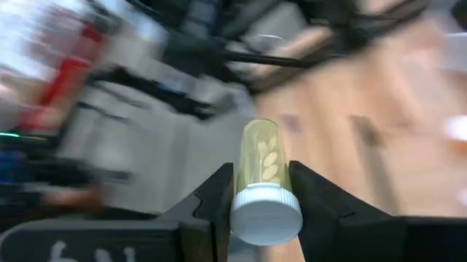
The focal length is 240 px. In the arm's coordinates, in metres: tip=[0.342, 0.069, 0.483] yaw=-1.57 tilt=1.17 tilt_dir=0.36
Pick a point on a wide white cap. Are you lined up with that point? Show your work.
Wide white cap: at (266, 220)
Where the gripper would land if lowered straight down: (258, 172)
Offset right in the image ≈ 0.008 m
Offset up in the image ≈ -0.027 m
Image right, in the arm's axes = (cos(yaw), sin(yaw)) = (cos(-1.57), sin(-1.57)) = (0.001, -1.000)
Image up, in the arm's axes = (-sin(yaw), cos(yaw)) = (1.000, 0.001)
Move = offset right · image right + offset up · image up = 0.008 · (0.001, -1.000) + (-0.027) · (1.000, 0.001) = (-0.027, -0.008) m
Goal = tip + move = (0.342, 0.069) + (-0.027, -0.008) = (0.315, 0.061) m
Length of the move = √((-0.027)² + (-0.008)²) = 0.028 m
Lined up (within 0.02 m)? 0.028 ≥ 0.02, so no
